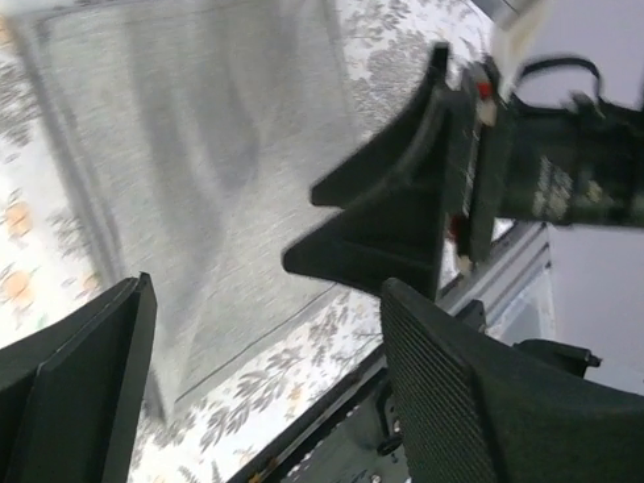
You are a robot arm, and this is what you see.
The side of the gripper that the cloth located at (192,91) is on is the left.
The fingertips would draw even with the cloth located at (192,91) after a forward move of 212 mm.
